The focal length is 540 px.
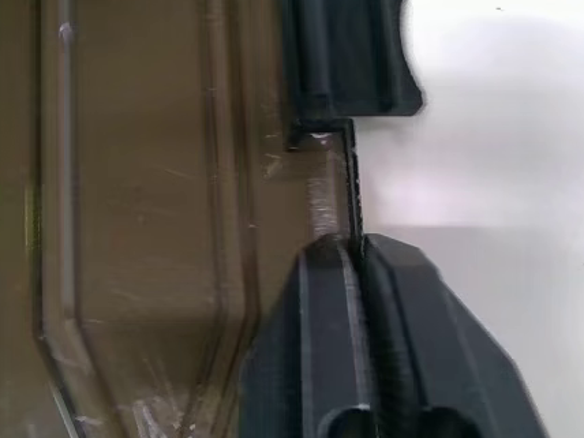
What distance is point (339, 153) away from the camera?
10.6 centimetres

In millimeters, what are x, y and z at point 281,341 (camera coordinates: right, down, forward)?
(-1, 16, 69)

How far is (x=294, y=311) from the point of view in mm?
74

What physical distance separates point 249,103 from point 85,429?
0.07 meters

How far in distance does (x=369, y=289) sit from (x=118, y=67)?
69 millimetres

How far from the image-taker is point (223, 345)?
0.10m

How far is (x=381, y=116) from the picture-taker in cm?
10.7

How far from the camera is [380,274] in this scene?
76 millimetres

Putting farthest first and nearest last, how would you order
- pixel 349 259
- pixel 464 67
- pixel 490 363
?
1. pixel 464 67
2. pixel 349 259
3. pixel 490 363

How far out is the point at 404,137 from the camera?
112mm

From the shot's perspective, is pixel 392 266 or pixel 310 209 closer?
pixel 392 266

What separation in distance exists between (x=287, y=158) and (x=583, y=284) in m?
0.07

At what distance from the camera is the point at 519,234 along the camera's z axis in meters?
0.11

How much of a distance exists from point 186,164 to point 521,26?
8.1cm

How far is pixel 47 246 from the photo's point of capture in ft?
0.32

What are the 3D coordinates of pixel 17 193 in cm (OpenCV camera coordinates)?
(-5.2, -0.5, 10.0)

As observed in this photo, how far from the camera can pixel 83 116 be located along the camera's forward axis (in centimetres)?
10.5

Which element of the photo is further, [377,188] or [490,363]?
[377,188]

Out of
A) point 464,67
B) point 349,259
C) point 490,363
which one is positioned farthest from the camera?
point 464,67

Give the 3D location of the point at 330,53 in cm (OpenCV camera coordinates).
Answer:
(0.7, -3.2, 10.4)

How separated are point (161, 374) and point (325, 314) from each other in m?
0.04

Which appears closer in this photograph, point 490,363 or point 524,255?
point 490,363
